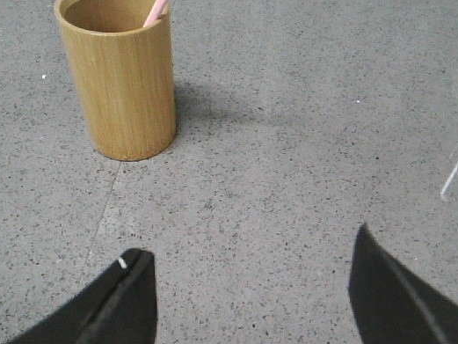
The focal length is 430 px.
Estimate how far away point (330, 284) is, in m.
0.325
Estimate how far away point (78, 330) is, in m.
0.076
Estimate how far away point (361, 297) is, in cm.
10.6
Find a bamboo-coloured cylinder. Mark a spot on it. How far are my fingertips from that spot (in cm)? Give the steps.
Where the fingertips would meet: pixel (253, 276), depth ≈ 11.7 cm
Bamboo-coloured cylinder: pixel (119, 58), depth ≈ 31.1 cm
Ahead = object depth − fingertip depth = 31.1 − 11.7 = 19.4 cm
Right of the fingertips ≈ -9.1 cm
Down from the fingertips ≈ -10.3 cm
Distance = √(ahead² + right² + down²) = √(19.4² + (-9.1)² + (-10.3)²) = 23.8 cm
